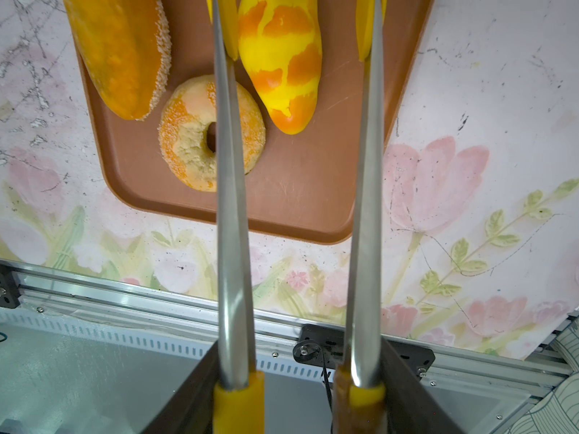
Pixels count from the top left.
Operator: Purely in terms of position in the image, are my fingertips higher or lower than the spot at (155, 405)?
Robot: The fingertips are higher in the image.
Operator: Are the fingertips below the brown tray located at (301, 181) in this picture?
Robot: Yes.
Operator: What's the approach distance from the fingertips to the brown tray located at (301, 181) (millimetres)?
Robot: It's 175 millimetres.
